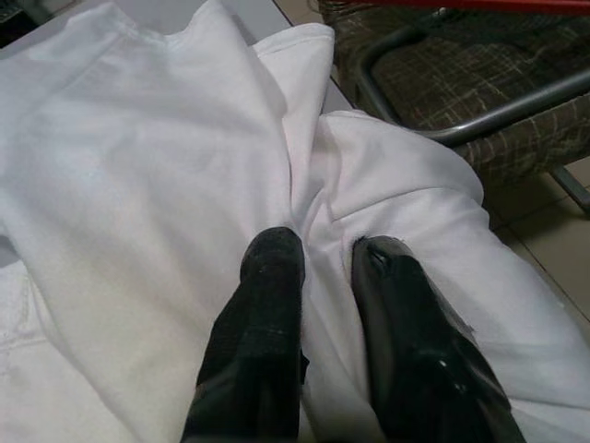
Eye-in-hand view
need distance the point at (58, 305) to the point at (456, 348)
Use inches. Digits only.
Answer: 3.6
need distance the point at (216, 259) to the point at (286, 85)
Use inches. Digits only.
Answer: 3.0
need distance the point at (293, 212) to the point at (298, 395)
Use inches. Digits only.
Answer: 2.3
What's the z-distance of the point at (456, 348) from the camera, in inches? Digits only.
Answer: 2.4
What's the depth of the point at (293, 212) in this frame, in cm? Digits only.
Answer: 11.1
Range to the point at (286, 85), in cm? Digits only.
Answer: 14.2
